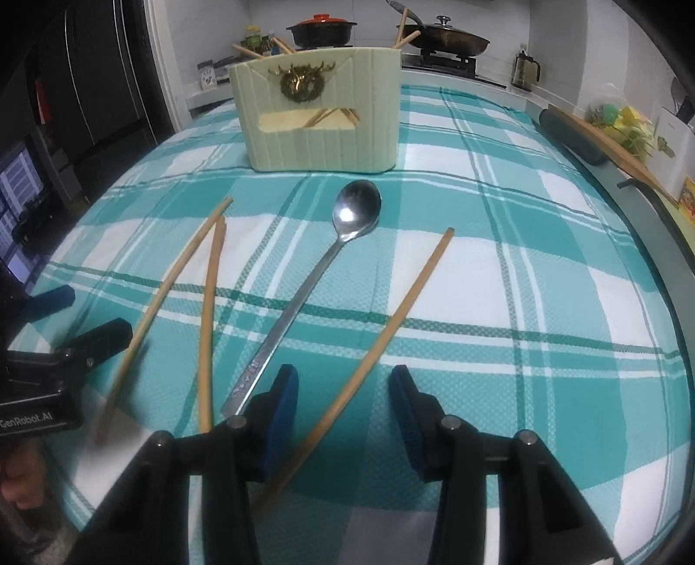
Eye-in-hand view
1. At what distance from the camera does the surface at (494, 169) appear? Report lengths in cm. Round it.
24
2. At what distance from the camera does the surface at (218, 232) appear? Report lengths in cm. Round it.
19
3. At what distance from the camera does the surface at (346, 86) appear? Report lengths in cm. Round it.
16
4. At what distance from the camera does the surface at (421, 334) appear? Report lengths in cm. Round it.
14
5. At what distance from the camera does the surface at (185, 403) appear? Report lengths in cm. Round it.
12
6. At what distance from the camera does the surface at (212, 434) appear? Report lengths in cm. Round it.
7
